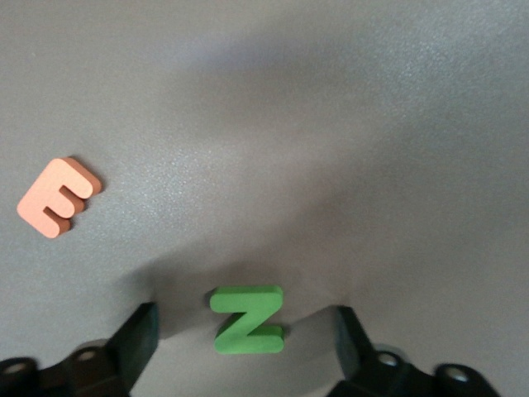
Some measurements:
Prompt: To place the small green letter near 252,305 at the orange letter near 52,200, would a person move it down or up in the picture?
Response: up

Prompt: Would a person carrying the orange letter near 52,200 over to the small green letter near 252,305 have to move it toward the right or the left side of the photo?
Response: right

